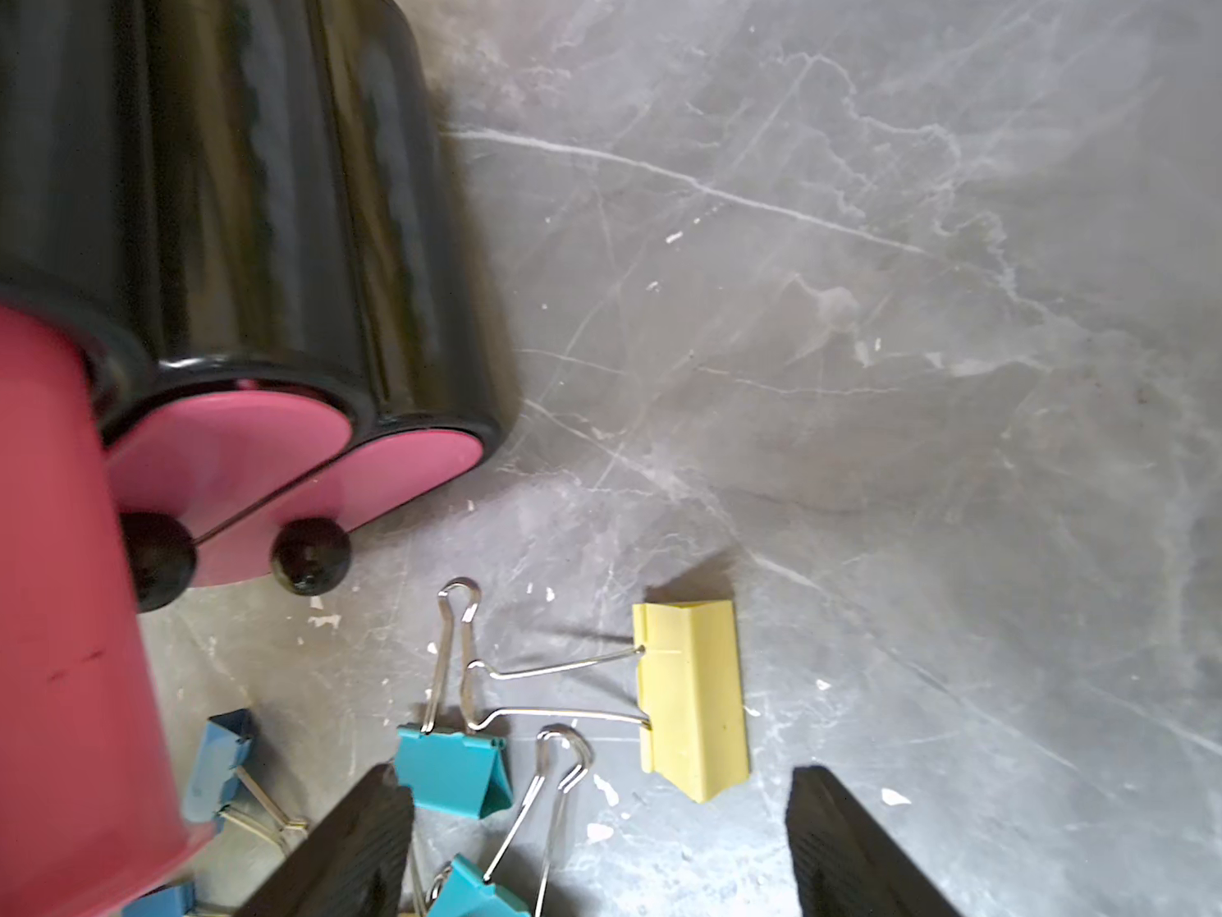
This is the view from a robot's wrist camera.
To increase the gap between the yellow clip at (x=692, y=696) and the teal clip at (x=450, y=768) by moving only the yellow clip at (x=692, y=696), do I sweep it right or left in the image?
right
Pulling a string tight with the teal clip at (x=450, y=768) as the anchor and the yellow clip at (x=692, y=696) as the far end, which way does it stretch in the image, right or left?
right
